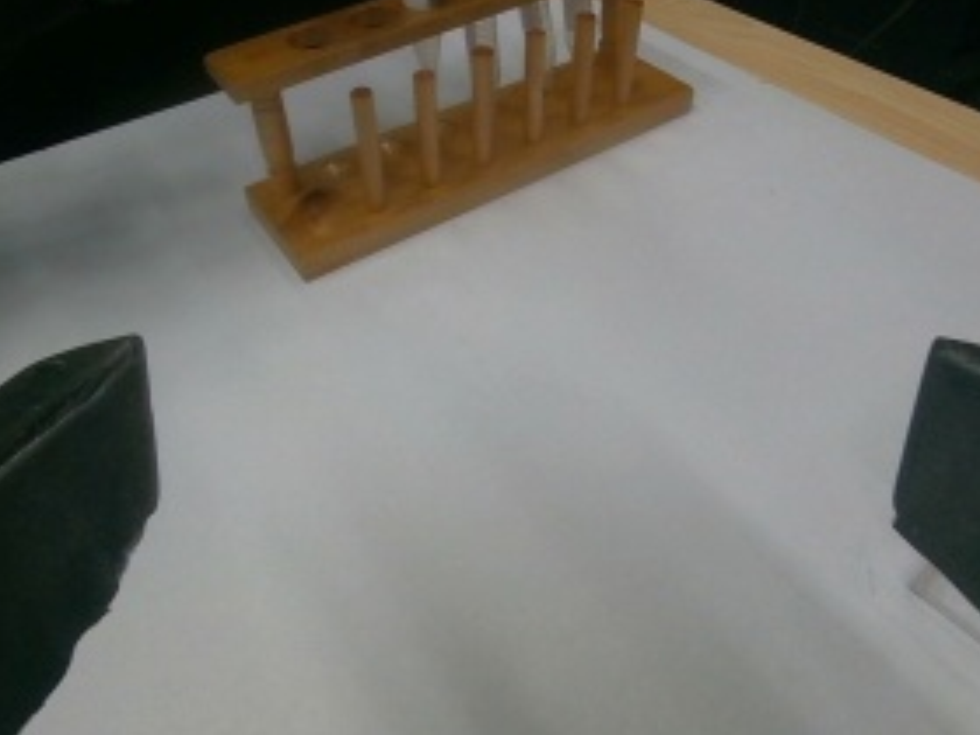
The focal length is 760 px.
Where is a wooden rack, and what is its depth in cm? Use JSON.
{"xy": [341, 204], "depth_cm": 36.0}
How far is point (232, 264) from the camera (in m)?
0.359
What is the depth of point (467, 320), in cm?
32.3
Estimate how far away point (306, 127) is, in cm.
44.0
